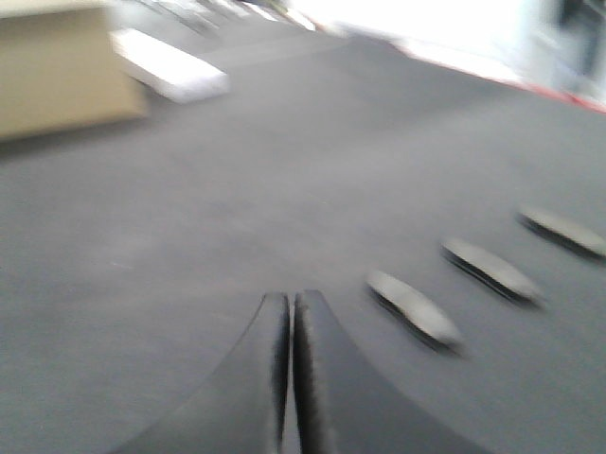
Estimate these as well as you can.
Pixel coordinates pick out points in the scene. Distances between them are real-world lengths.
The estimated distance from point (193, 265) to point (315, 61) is 879 millimetres.
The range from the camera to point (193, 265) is 551 millimetres.
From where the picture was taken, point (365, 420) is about 65 millimetres away.
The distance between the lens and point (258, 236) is 593 millimetres.
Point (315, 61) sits 1273 millimetres from the camera.
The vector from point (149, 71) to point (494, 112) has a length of 776 millimetres.
